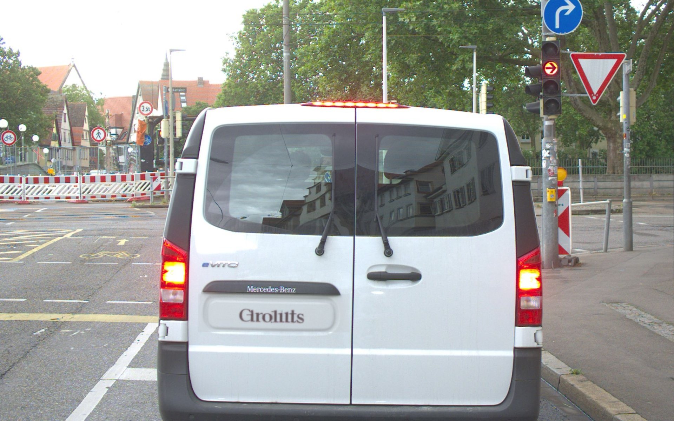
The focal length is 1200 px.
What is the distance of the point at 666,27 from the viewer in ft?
153

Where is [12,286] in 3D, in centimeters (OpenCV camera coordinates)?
(-399, 99, 1489)

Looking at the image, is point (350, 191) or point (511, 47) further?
point (511, 47)

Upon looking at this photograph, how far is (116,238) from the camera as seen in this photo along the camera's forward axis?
77.4 ft

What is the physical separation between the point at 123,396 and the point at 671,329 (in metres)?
5.76

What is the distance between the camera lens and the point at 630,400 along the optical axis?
7800 mm

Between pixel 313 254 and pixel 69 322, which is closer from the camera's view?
pixel 313 254

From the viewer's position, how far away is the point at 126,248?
20.9 metres

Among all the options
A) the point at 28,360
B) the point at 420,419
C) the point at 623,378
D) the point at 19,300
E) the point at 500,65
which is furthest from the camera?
the point at 500,65

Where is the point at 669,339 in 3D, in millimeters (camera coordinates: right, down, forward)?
(3003, 1183, 10773)

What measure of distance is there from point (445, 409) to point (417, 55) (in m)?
45.0

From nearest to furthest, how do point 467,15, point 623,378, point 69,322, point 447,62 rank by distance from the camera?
point 623,378 → point 69,322 → point 467,15 → point 447,62

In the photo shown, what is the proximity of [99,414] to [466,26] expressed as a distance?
115ft

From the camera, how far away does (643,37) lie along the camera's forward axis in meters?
51.5

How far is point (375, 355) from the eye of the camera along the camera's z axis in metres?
5.46

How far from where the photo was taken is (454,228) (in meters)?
5.46

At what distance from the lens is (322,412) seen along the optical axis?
5.47m

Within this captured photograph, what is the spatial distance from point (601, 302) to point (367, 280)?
8.74 meters

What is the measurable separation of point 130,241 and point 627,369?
14831mm

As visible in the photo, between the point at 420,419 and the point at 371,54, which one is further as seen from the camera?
the point at 371,54

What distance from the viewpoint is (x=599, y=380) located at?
340 inches

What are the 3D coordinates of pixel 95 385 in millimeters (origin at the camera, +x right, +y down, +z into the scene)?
(-1720, 1278, 8653)

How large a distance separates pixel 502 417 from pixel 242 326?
1.24 metres
